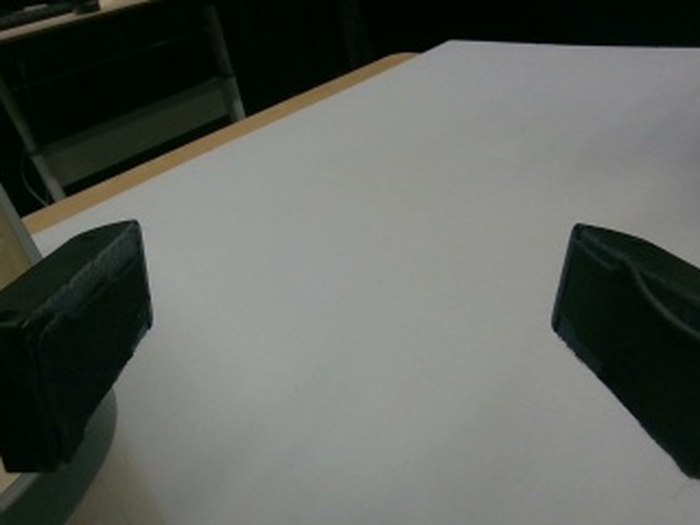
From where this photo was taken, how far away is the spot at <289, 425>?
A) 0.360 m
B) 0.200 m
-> B)
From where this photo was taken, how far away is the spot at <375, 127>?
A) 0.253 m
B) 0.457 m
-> B)
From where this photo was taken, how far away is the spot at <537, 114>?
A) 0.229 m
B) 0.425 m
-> B)
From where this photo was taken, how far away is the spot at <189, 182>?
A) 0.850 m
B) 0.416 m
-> B)
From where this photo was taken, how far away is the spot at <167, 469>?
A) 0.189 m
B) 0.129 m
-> A)
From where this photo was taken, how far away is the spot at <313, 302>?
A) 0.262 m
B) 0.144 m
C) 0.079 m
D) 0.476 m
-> A)
